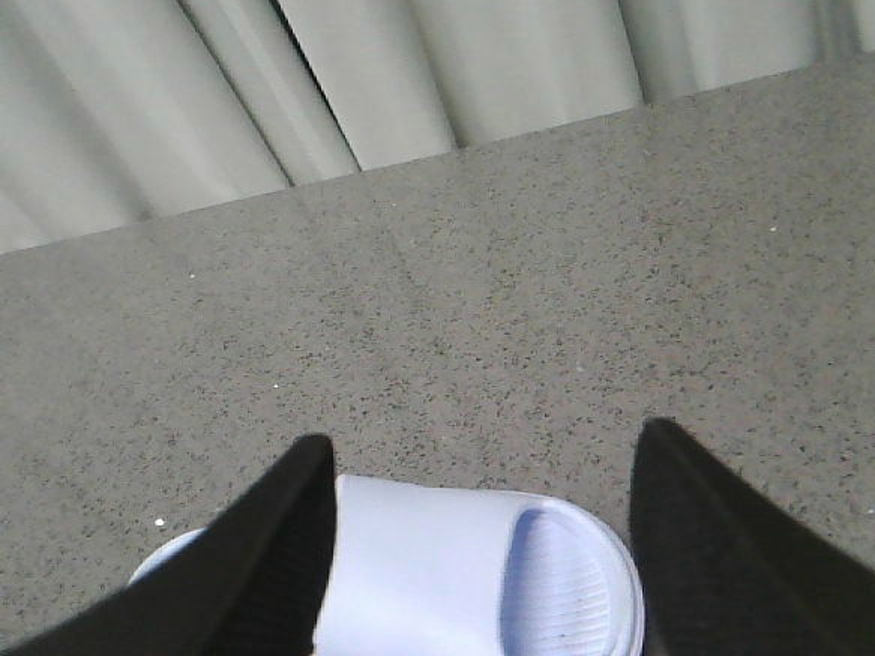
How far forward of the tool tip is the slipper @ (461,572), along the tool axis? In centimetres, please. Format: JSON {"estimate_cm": 12.4}
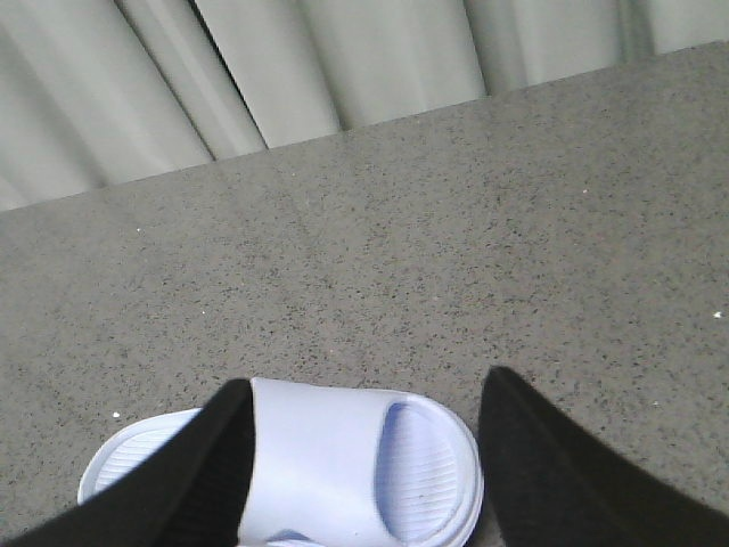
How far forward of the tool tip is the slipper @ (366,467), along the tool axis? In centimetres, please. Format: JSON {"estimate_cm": 12.0}
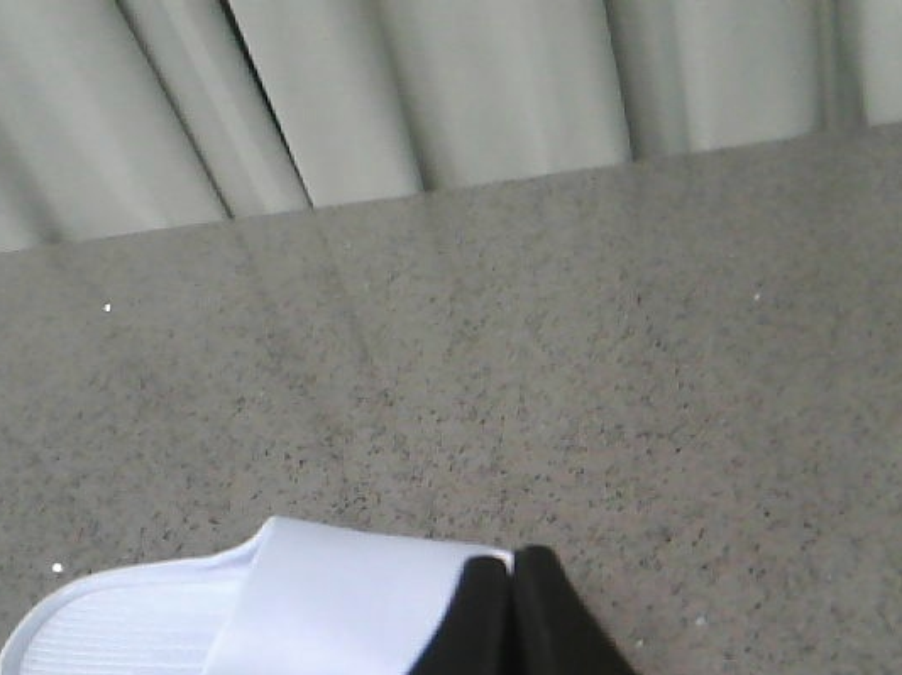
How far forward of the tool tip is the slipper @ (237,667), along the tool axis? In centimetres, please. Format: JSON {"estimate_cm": 13.2}
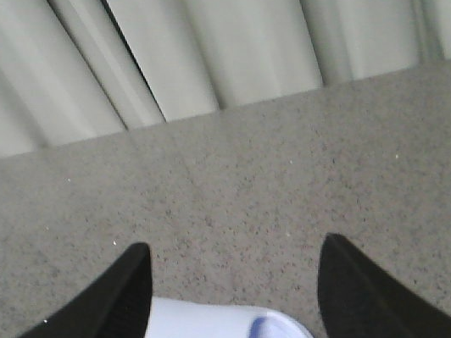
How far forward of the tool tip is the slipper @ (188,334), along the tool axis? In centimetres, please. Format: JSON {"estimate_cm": 13.0}
